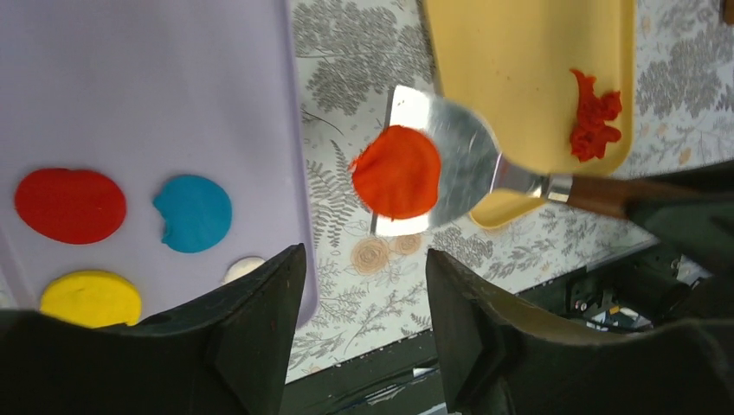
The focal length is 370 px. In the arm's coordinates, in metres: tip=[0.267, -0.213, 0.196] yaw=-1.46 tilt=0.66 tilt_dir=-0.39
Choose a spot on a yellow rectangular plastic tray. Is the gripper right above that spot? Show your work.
Yellow rectangular plastic tray: pixel (511, 43)
Going straight down, the gripper lands at: (290, 171)
Error right in the picture ≈ 0.207 m
Error up in the picture ≈ 0.108 m
Picture right, in the arm's axes = (cos(yaw), sin(yaw)) = (cos(-1.46), sin(-1.46)) = (0.111, -0.994)
Picture up, in the arm's axes = (-sin(yaw), cos(yaw)) = (0.994, 0.111)
Move = error right × picture right + error up × picture up = 0.207 × (0.111, -0.994) + 0.108 × (0.994, 0.111) = (0.130, -0.194) m
New position = tip + move = (0.267, -0.213) + (0.130, -0.194) = (0.397, -0.407) m
Distance to move = √(0.130² + (-0.194)²) = 0.234 m
Lined up (within 0.02 m)? 0.234 ≥ 0.02, so no
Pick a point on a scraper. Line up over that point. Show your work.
Scraper: pixel (478, 170)
Going straight down, the gripper lands at: (290, 171)
Error right in the picture ≈ 0.098 m
Error up in the picture ≈ 0.017 m
Picture right, in the arm's axes = (cos(yaw), sin(yaw)) = (cos(-1.46), sin(-1.46)) = (0.111, -0.994)
Picture up, in the arm's axes = (-sin(yaw), cos(yaw)) = (0.994, 0.111)
Move = error right × picture right + error up × picture up = 0.098 × (0.111, -0.994) + 0.017 × (0.994, 0.111) = (0.028, -0.096) m
New position = tip + move = (0.267, -0.213) + (0.028, -0.096) = (0.295, -0.309) m
Distance to move = √(0.028² + (-0.096)²) = 0.100 m
Lined up before moving (within 0.02 m)? 0.100 ≥ 0.02, so no
